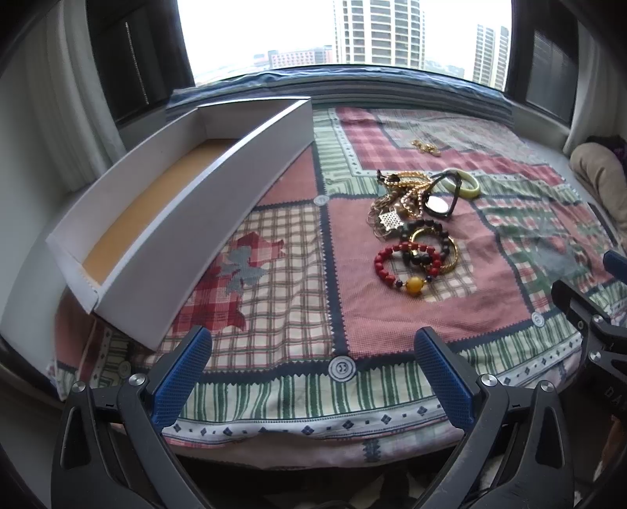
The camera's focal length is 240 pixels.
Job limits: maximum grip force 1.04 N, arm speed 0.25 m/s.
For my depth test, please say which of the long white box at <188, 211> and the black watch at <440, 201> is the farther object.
The black watch

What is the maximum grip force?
The maximum grip force is 1.04 N.

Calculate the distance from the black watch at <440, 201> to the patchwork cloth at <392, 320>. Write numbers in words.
Two hundred nine millimetres

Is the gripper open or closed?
The gripper is open.

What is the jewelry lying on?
On the patchwork cloth.

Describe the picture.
A gripper with blue pads faces a patchwork cloth holding a long white box and a pile of jewelry, with windows and tall buildings behind.

